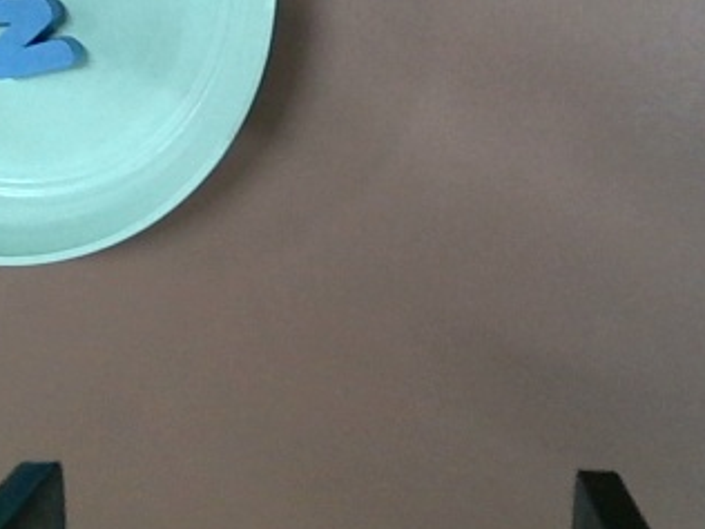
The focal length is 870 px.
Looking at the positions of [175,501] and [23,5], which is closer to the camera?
[23,5]

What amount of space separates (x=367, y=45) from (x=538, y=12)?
0.06m

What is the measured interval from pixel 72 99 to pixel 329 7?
9.3cm

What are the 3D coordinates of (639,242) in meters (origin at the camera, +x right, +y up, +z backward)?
(0.100, 0.008, -0.298)

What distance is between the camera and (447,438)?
0.34 meters

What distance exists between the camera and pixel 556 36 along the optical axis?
272 mm

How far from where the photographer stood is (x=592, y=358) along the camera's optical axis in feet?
1.05

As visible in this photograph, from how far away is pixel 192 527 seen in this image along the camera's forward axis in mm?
370

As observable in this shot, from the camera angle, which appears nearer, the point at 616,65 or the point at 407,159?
the point at 616,65

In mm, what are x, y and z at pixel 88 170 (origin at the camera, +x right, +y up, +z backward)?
(-91, 33, -297)

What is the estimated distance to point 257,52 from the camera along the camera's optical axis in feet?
0.85

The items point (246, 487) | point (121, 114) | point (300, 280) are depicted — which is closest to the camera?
point (121, 114)

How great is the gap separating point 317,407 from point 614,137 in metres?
0.15

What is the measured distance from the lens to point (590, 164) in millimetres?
288

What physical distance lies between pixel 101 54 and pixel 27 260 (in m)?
0.07

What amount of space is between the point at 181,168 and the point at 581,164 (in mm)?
133

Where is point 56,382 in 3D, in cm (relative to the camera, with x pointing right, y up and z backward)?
(-11.6, -4.6, -34.7)

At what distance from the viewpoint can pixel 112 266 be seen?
0.32 m

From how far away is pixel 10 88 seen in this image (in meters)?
0.29

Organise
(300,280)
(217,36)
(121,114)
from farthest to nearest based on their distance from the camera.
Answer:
(300,280) → (121,114) → (217,36)

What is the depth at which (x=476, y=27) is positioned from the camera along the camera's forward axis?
0.27 metres

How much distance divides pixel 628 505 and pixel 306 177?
0.18m

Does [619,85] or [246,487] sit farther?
[246,487]
